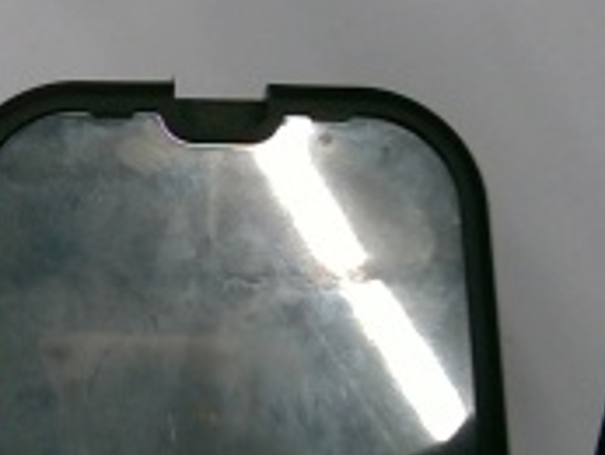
Measure the straight-line distance from the surface at <278, 1> to the surface at <452, 96>. (Unit: cm) Leave out the unit.
5.4
How far away does the surface at <491, 197> sit from the point where this was shot (cm)? Leave out the unit.
21.7
How far is the surface at <278, 1> from me, looking through this camera (cm)? Leave out the unit.
21.6
How far does the surface at <578, 222> lie from the point of view of this shot (cm)? Leave out the unit.
22.1
Give me the range from the camera to the surface at <515, 15>. (Unit: cm) Leave out the unit.
23.3
The surface at <501, 225> — depth (cm)? Leave out the unit.
21.5
Please report the distance between the lens and the surface at <592, 236>. (Unit: cm) Leave out the unit.
22.1
